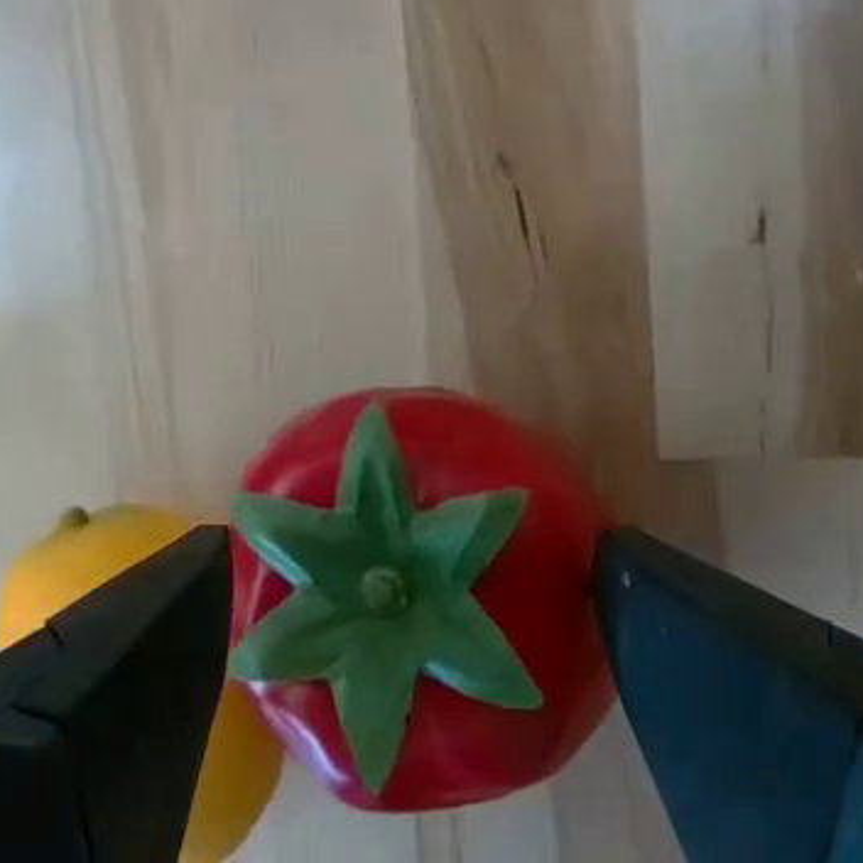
### Left or right of the gripper: the round yellow-orange lemon-shaped fruit located at (x=96, y=543)?
A) right B) left
B

### Give the straight-line distance between the tomato and the tool tip. Measure in cm.
1.3 centimeters

### Distance the end effector must still advance to come level with the round yellow-orange lemon-shaped fruit located at (x=96, y=543)?
A) 2.6 centimeters B) 4.5 centimeters
B

